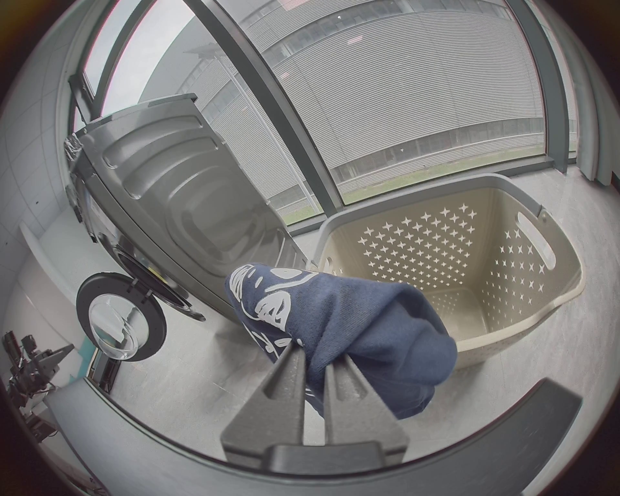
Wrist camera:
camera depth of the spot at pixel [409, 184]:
0.79 m
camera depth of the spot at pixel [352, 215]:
0.32 m
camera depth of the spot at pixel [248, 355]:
0.61 m
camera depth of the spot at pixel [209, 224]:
0.36 m
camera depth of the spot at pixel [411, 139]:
0.64 m
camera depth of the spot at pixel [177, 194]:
0.30 m
